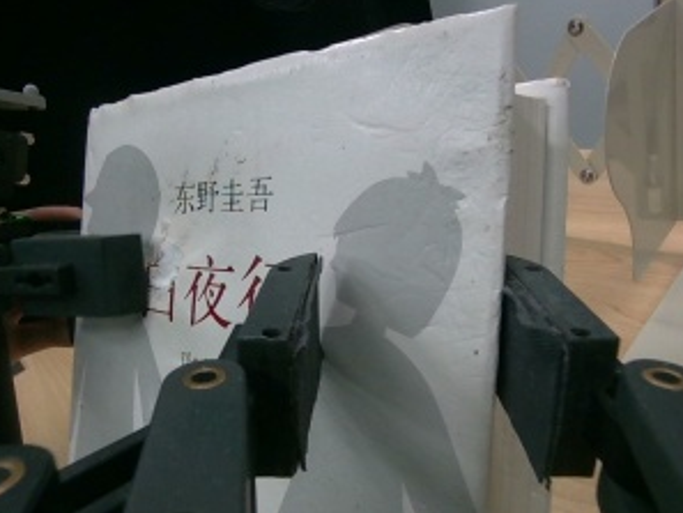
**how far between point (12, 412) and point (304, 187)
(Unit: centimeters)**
Straight line: 16.3 cm.

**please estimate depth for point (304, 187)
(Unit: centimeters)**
That's 11.7 cm.

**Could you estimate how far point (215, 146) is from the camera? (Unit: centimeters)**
Its depth is about 15.2 cm.

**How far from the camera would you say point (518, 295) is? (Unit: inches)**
Somewhere near 3.3 in.

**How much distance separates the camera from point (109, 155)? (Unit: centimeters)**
Somewhere near 18.6 cm.

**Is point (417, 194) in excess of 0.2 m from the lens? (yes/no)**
no

